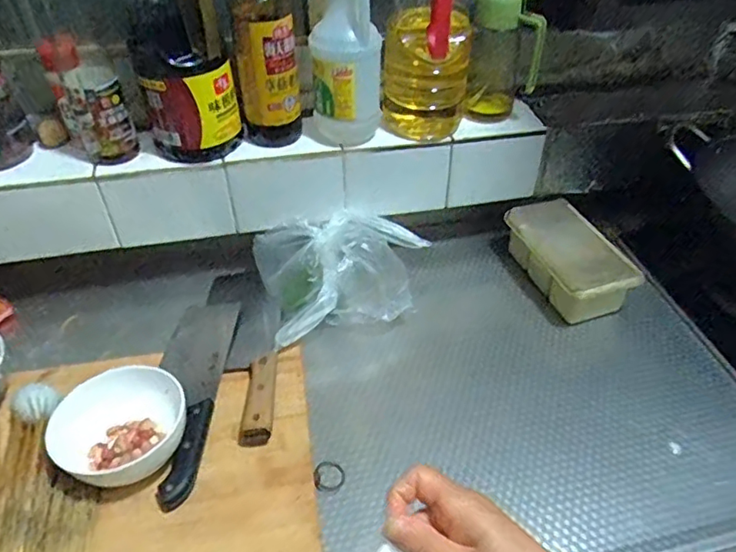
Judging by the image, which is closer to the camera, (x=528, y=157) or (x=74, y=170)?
(x=74, y=170)

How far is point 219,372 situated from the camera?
71.0cm

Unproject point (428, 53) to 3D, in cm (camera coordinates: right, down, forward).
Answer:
(7.5, -27.3, 70.0)

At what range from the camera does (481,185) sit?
85.5 cm

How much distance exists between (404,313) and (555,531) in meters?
0.330

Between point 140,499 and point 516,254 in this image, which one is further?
point 516,254

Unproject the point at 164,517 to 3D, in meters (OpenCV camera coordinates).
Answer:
(-0.199, 0.237, 0.575)

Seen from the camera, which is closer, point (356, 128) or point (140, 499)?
point (140, 499)

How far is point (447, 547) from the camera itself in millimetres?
333

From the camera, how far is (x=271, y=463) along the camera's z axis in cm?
61.8

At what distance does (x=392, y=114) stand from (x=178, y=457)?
50.2 centimetres

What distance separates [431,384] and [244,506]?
265 mm

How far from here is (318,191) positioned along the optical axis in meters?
0.801

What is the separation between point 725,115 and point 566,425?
0.595 meters

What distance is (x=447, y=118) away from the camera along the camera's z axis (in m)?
0.807

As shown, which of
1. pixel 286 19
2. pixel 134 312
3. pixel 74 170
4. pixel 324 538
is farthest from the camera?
pixel 134 312

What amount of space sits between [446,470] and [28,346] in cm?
56.5

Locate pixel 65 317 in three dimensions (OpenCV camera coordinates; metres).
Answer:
(-0.418, 0.058, 0.820)

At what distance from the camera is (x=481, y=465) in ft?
2.073

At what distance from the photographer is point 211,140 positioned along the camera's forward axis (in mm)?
723

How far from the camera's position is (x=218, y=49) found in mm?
669

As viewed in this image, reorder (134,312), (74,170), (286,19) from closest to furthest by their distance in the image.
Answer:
1. (286,19)
2. (74,170)
3. (134,312)

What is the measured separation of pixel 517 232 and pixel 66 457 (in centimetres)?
63.6
